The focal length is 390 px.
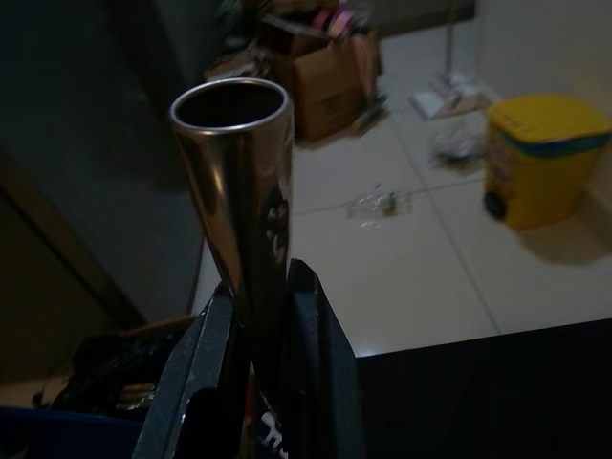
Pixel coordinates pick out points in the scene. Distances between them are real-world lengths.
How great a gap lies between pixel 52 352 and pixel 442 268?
0.939 metres

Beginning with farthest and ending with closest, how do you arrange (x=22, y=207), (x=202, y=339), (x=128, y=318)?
(x=128, y=318) > (x=22, y=207) > (x=202, y=339)

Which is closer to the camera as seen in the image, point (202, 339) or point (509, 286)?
point (202, 339)

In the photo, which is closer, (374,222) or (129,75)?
(129,75)

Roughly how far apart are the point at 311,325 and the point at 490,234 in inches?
42.04

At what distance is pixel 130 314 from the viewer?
0.783m

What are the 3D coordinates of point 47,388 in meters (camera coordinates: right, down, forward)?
(-0.631, 0.401, 0.924)

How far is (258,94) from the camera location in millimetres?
72

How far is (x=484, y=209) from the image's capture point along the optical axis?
1.096 meters

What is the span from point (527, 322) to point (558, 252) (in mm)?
227

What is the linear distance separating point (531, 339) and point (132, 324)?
32.77 inches

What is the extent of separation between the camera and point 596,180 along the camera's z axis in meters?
0.923

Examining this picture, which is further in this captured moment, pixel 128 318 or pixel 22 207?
pixel 128 318

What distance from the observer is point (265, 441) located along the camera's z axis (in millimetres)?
741

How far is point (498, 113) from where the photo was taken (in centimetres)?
93.6

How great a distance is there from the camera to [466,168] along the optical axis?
4.068 ft

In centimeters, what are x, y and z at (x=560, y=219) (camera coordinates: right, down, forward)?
(65.8, -0.9, 100.0)

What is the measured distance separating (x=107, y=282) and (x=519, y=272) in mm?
907

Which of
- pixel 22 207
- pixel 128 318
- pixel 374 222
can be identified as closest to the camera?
pixel 22 207

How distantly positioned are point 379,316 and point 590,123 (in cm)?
63.8

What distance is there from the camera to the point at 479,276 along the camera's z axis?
0.932 meters

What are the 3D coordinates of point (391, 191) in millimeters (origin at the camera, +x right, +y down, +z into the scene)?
(265, -99, 1220)

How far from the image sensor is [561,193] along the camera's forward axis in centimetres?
94.1
